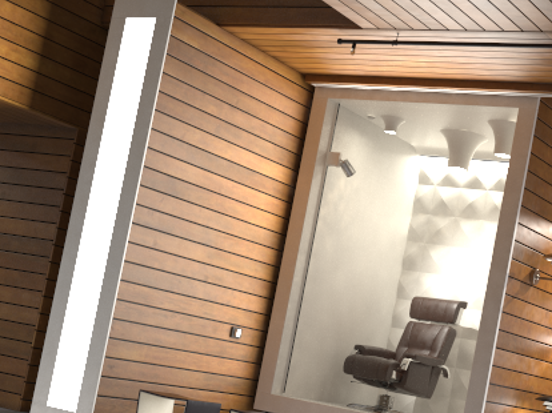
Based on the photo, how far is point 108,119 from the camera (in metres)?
8.64

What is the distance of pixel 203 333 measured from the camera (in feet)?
29.6

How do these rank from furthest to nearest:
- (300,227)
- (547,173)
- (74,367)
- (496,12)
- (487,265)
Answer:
(487,265) > (300,227) > (547,173) > (74,367) > (496,12)

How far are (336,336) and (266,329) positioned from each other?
2.63 ft

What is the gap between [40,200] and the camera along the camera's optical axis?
957 cm

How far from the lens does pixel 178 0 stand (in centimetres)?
919

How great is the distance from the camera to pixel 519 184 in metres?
8.60

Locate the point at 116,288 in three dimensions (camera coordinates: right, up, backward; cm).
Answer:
(-108, -57, -826)

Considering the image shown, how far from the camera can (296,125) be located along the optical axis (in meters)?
9.77

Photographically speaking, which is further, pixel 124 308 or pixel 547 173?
pixel 547 173

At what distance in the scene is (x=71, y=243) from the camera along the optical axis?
28.2 ft

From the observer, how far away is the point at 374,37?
832cm

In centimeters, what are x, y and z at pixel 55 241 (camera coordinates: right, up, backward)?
(-168, -28, -939)

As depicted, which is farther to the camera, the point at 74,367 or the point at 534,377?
the point at 534,377

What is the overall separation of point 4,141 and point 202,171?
1958mm

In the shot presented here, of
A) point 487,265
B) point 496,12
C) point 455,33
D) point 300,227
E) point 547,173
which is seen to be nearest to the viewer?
point 496,12

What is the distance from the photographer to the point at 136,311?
843cm

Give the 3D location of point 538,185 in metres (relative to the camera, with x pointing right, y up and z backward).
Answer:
(1.97, 0.16, -8.81)

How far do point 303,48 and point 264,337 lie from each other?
2.35m

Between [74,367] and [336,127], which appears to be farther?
[336,127]

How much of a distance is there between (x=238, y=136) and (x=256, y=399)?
2114 millimetres

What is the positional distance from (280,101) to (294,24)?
45.7 inches

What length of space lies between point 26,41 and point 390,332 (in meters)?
4.13
